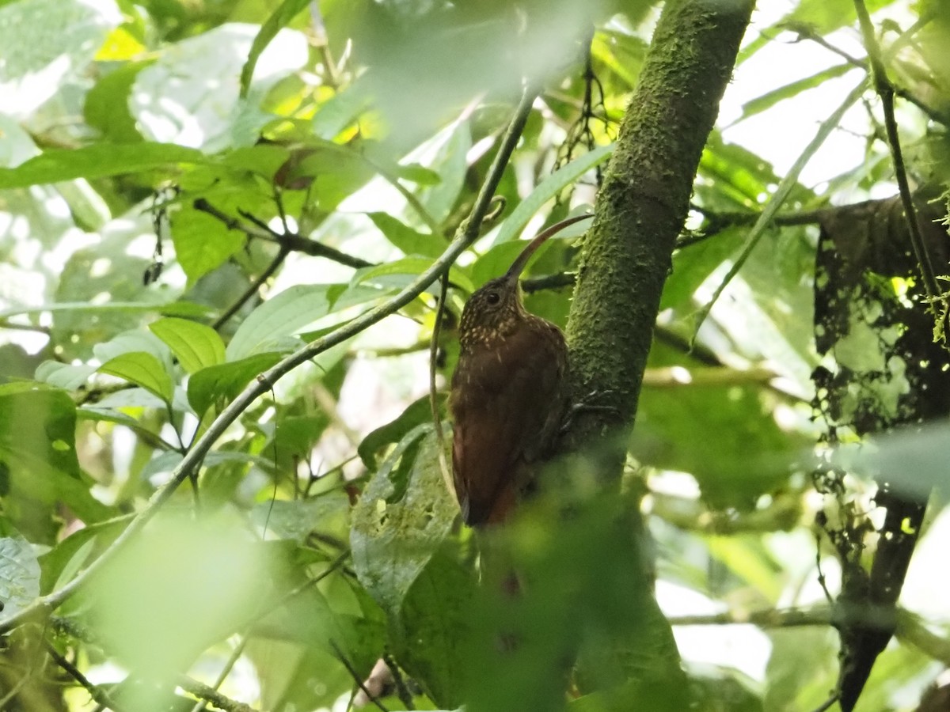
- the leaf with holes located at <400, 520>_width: 0.041 m
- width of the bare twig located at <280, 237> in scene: 0.006 m
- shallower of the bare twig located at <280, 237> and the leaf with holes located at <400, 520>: the leaf with holes
